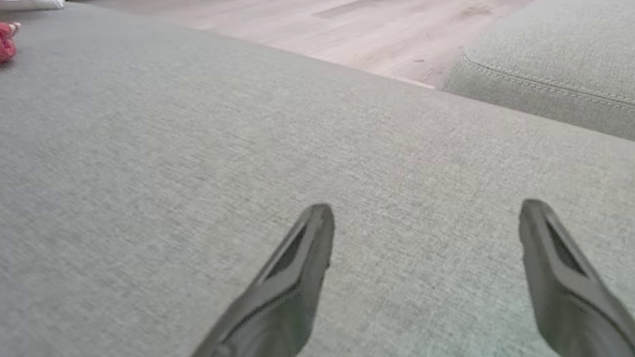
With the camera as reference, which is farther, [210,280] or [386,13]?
[386,13]

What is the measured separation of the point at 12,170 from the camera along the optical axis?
21.1cm

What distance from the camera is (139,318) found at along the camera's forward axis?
13.8cm

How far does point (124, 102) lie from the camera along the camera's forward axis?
0.858ft

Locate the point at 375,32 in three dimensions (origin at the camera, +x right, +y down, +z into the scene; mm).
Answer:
(202, -515, 1610)

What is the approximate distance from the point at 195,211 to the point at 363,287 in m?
0.07

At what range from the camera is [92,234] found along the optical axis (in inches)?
6.72

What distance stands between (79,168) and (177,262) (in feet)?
0.26

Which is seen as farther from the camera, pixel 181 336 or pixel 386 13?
pixel 386 13

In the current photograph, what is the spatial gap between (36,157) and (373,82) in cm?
17.0

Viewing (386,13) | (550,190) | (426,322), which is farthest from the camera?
(386,13)

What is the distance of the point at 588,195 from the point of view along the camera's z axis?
169 mm

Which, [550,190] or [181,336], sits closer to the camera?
[181,336]

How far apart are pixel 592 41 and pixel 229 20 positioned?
154.1 centimetres

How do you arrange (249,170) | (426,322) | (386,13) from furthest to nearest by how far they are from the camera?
(386,13) > (249,170) > (426,322)

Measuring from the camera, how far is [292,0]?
78.63 inches

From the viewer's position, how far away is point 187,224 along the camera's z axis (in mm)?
171

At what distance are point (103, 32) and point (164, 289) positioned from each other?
0.28m

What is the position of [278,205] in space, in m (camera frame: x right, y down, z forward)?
(-0.014, 0.010, 0.175)

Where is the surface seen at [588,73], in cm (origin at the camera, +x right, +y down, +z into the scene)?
(24.5, -9.7, 37.9)

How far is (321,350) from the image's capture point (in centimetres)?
12.2

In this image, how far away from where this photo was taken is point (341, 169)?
194 mm
